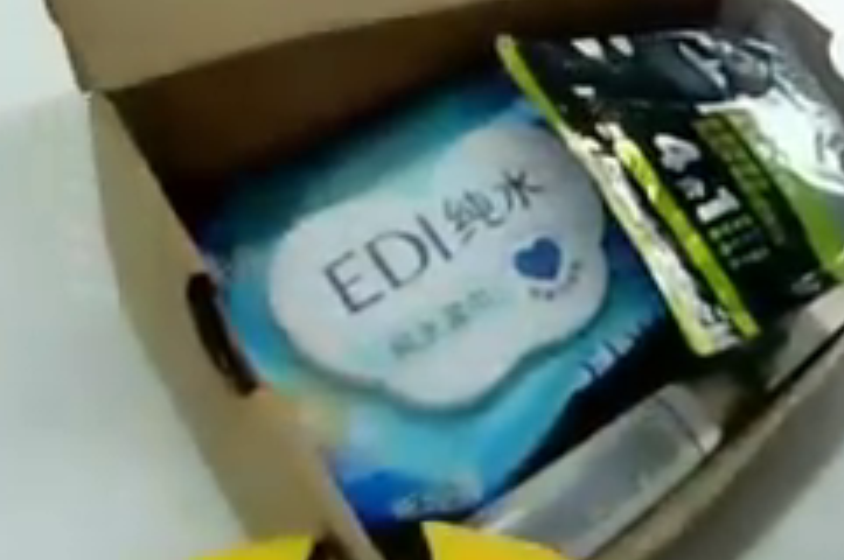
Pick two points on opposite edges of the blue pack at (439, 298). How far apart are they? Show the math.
Real span: about 11.4 cm
Edges: (331, 147), (547, 449)
Apparent span = sqrt((547 - 331)^2 + (449 - 147)^2) = 371 px
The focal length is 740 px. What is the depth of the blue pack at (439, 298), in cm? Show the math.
Depth = focal length * real span / apparent span = 740 * 11.4 / 371 = 22.7 cm
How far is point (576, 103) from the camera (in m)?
0.226
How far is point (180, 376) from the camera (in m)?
0.191
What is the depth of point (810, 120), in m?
0.254
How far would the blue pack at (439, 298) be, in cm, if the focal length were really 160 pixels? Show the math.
Depth = focal length * real span / apparent span = 160 * 11.4 / 371 = 4.9 cm
